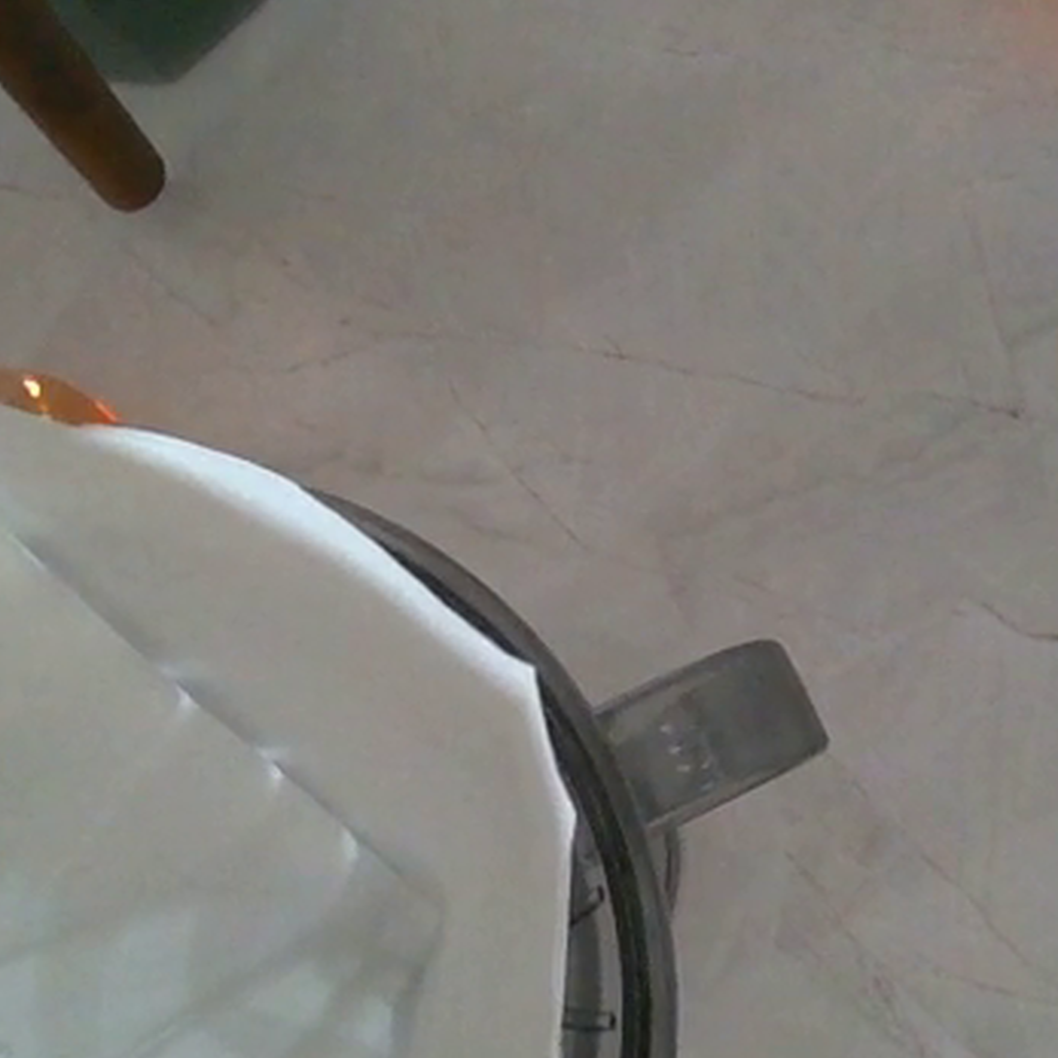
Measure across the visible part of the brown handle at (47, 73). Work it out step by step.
Real size ~ 1.8 cm
Edge pixels: (17, 100), (77, 48)
Apparent size = sqrt((77 - 17)**2 + (100 - 48)**2) = 79 px
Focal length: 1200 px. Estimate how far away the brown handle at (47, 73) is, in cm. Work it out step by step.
Depth = focal length * real size / apparent size = 1200 * 1.8 / 79 = 27.3 cm
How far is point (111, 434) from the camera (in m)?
0.11
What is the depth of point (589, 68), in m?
0.31
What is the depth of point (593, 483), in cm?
30.4
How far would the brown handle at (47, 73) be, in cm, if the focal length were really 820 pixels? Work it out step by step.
Depth = focal length * real size / apparent size = 820 * 1.8 / 79 = 18.7 cm
